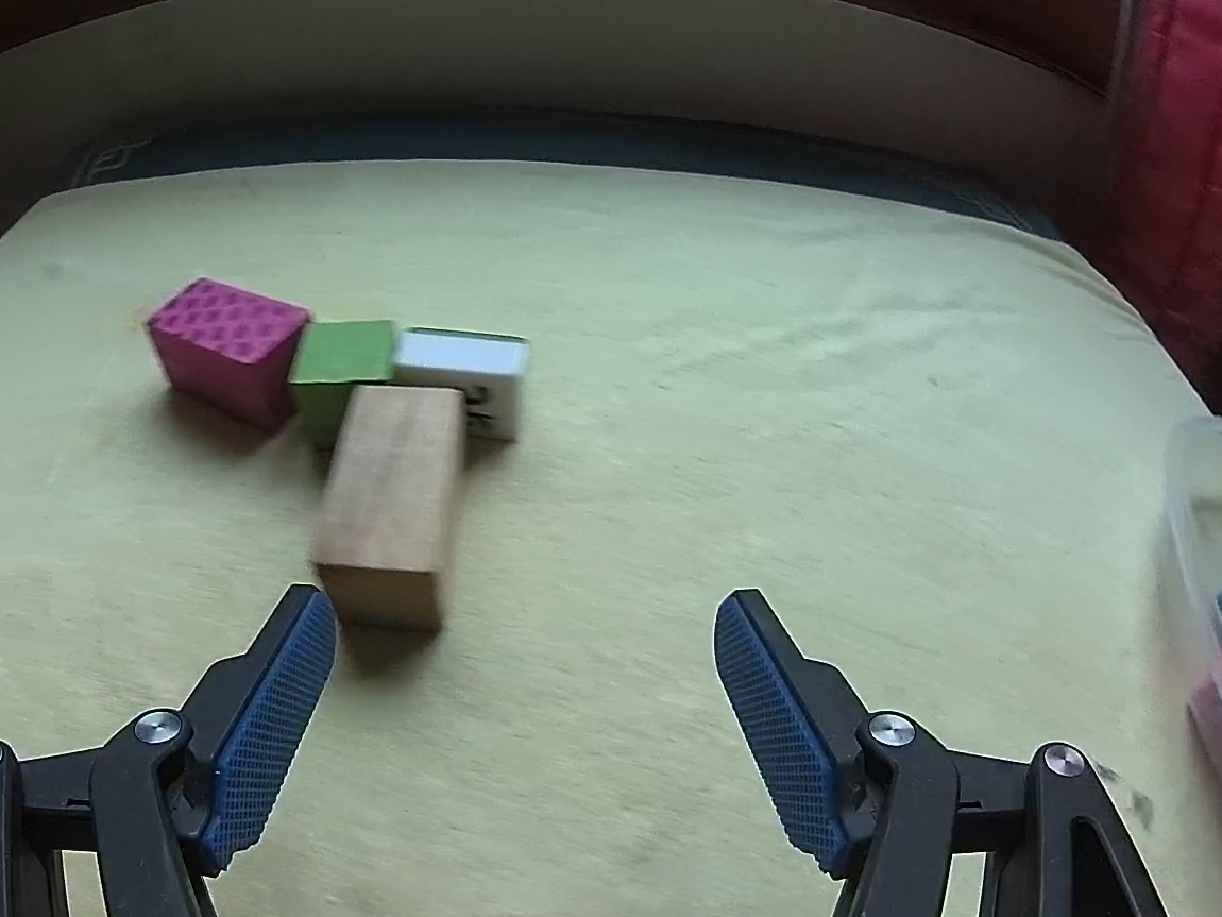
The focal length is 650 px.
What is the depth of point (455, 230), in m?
0.30
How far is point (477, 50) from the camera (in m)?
0.40
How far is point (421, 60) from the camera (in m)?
0.40
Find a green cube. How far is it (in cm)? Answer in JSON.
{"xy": [339, 357], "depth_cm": 18.8}
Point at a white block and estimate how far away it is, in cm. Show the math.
Location: (487, 367)
Edge pixels: (393, 374), (521, 390)
Span in the image = √((521 - 393)² + (390 - 374)²) = 129 px
Actual span ≈ 3.8 cm
Depth = focal length · actual span / span in the image = 650 · 3.8 / 129 = 19.1 cm
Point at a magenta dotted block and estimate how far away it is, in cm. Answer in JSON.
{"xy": [227, 342], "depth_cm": 19.0}
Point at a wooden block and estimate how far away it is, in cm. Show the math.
Location: (387, 525)
Edge pixels: (325, 497), (453, 511)
Span in the image = √((453 - 325)² + (511 - 497)²) = 129 px
Actual span ≈ 3.1 cm
Depth = focal length · actual span / span in the image = 650 · 3.1 / 129 = 15.6 cm
